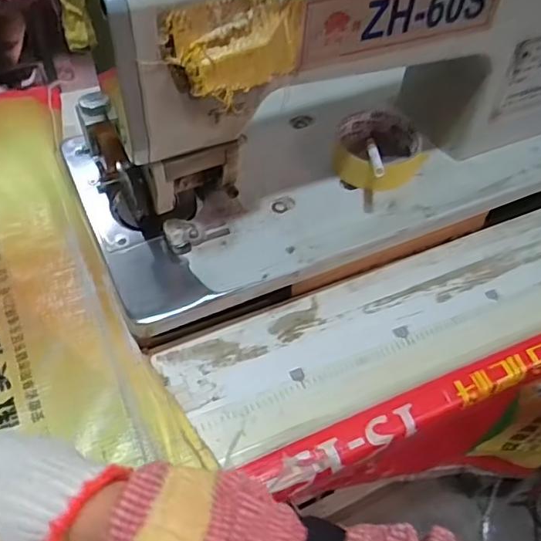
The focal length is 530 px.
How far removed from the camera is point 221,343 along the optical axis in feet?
1.445

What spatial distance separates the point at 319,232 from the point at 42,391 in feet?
0.816

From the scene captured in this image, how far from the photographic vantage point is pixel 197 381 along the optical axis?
41.7 cm

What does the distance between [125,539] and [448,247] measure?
40.4 centimetres

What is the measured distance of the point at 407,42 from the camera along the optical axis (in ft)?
1.300

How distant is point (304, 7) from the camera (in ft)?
1.090

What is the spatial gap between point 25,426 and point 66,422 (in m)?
0.027

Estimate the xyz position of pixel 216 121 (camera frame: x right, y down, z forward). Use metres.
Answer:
(-0.037, -0.101, 0.363)

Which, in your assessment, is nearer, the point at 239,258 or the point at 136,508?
the point at 136,508

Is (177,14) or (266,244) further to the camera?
(266,244)

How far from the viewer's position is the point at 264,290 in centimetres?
42.6

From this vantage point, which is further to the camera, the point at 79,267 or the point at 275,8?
the point at 79,267

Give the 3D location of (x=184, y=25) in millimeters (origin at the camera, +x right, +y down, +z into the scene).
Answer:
(-50, -141, 307)

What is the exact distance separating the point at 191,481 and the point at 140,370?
140 mm

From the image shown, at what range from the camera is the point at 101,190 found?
0.479 meters

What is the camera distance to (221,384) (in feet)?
1.364

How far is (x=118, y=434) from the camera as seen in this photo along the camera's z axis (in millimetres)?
362

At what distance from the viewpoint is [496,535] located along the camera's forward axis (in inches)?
43.51

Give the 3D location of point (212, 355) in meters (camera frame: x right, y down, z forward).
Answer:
(-0.047, 0.070, 0.433)

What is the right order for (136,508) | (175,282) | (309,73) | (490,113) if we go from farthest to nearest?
(490,113)
(175,282)
(309,73)
(136,508)

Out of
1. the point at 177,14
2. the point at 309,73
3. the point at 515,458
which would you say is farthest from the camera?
the point at 515,458

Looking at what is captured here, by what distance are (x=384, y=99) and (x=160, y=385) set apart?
0.388 metres

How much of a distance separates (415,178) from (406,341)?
0.156 m
